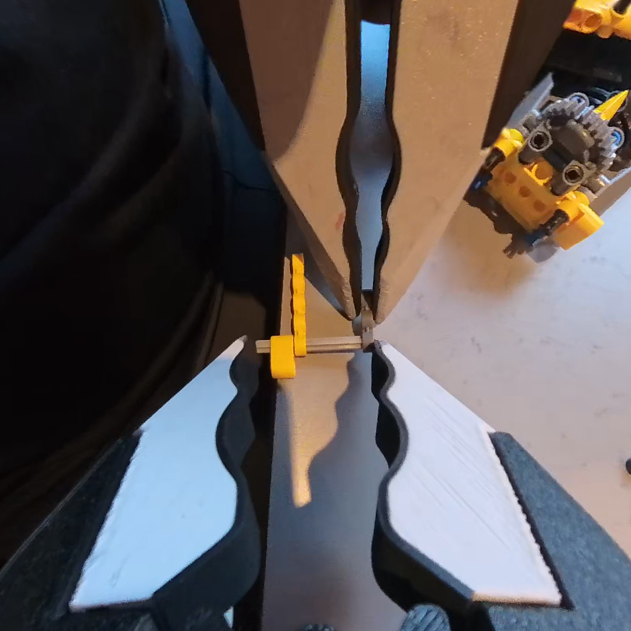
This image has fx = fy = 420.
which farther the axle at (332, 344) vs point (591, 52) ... point (591, 52)
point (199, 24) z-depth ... 12 cm
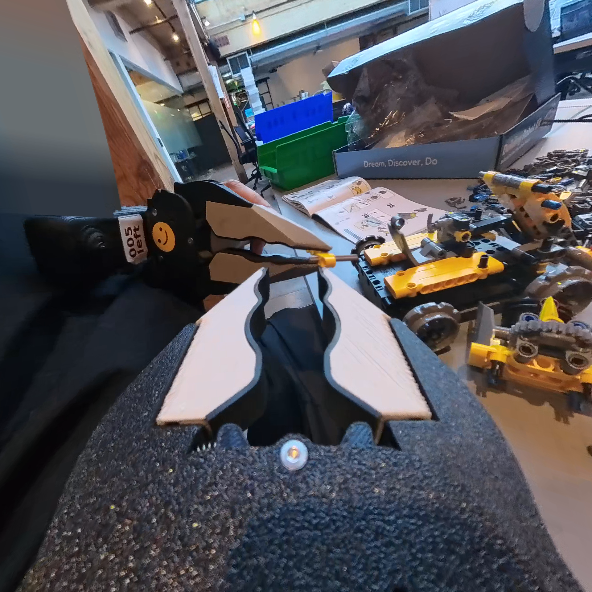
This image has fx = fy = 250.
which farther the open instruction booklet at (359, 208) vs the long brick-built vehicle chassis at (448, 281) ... the open instruction booklet
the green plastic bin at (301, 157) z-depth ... 60 cm
